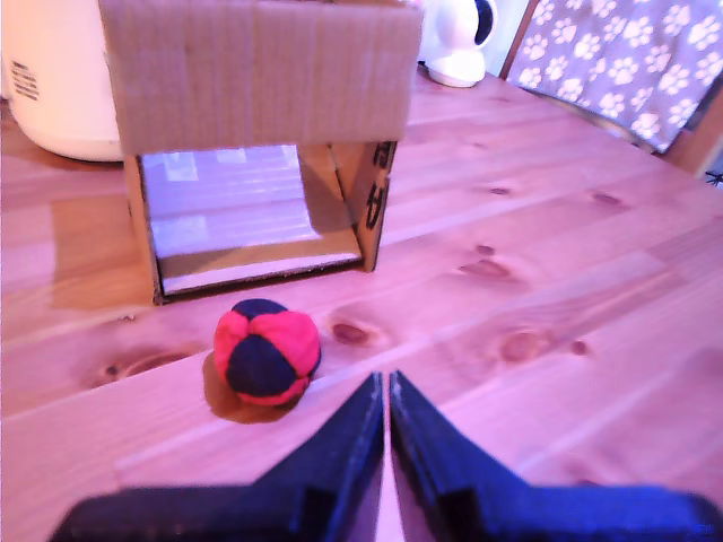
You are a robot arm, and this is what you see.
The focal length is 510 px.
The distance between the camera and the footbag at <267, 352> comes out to 23.7 cm.
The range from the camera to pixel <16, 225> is 35.1 cm.
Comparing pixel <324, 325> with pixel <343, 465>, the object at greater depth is pixel <324, 325>.
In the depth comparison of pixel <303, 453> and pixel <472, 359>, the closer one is pixel <303, 453>.
